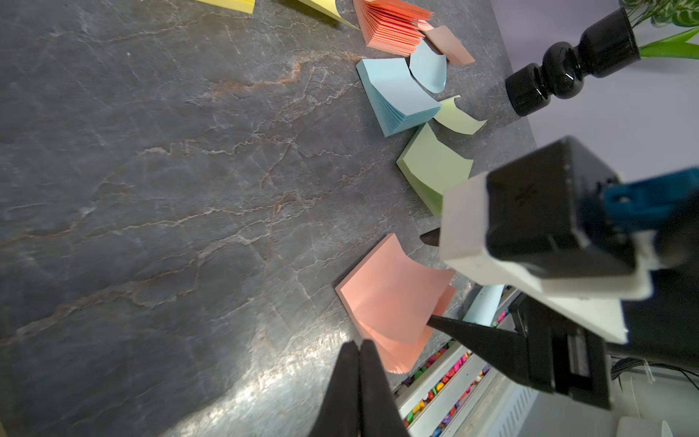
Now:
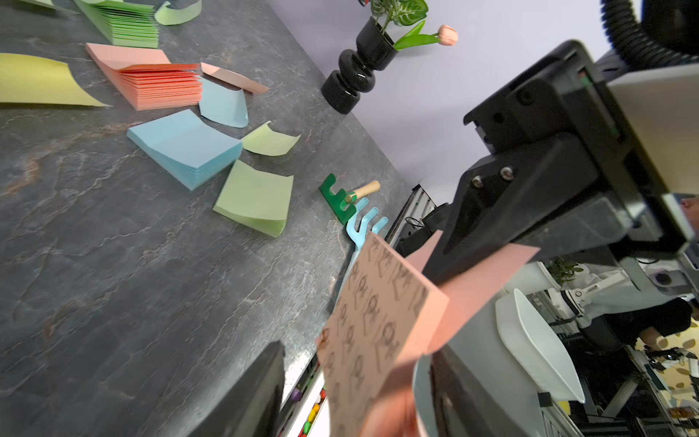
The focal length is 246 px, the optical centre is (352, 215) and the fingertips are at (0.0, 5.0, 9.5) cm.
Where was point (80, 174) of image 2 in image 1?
[320, 87]
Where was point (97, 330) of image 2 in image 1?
[302, 226]
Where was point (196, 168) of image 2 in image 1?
[405, 116]
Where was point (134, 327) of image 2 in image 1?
[323, 237]
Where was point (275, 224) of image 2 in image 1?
[439, 201]
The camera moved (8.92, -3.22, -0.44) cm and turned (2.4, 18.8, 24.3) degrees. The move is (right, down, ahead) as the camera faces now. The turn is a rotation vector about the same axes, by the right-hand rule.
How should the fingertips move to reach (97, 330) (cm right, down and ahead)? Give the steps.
Same point in image 1: (302, 226)
Lens distortion: small
Without the rotation = (302, 226) rotated by (-2.4, -18.8, -24.3) degrees = (224, 279)
Disparity in x = 224 − 97 = 127 px
Pixels from centre = 224 − 352 = -128 px
Depth = (focal length × move right − pixels from centre × move ahead) ÷ disparity = (246 × 8.92 − (-128) × (-0.44)) ÷ 127 = (2194.32 − 56.32) ÷ 127 = 2138 ÷ 127 = 16.8 cm
Right of the camera ≈ -17.5 cm
Down from the camera ≈ 7.4 cm
Offset = (right, down, depth) − fingertips = (-17.5, 7.4, 16.8) − (0.0, 5.0, 9.5) = (-17.5, 2.4, 7.3) cm
Would closing now pinch that exact spot? no
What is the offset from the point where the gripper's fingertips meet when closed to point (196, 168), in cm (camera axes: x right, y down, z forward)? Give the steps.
Same point in image 1: (405, 116)
Lens distortion: small
Without the rotation = (405, 116) rotated by (-2.4, -18.8, -24.3) degrees = (282, 131)
Disparity in x = 282 − 196 = 86 px
Pixels from centre = 282 − 352 = -70 px
Depth = (focal length × move right − pixels from centre × move ahead) ÷ disparity = (246 × 8.92 − (-70) × (-0.44)) ÷ 86 = (2194.32 − 30.8) ÷ 86 = 2163.52 ÷ 86 = 25.2 cm
Right of the camera ≈ -16.1 cm
Down from the camera ≈ -4.6 cm
Offset = (right, down, depth) − fingertips = (-16.1, -4.6, 25.2) − (0.0, 5.0, 9.5) = (-16.1, -9.6, 15.7) cm
Would closing now pinch that exact spot? no
